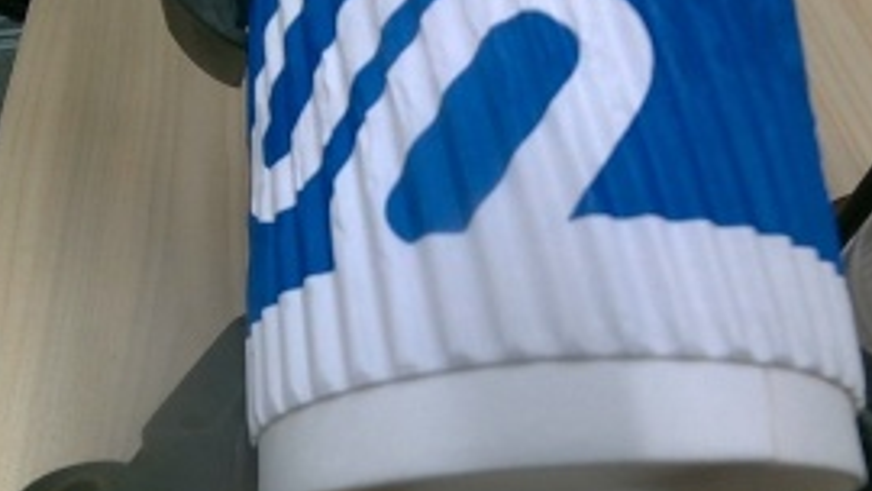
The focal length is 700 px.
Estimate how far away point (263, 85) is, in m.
0.070
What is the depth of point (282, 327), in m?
0.064
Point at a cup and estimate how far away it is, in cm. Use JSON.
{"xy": [553, 347], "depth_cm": 5.4}
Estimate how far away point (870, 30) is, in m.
0.268
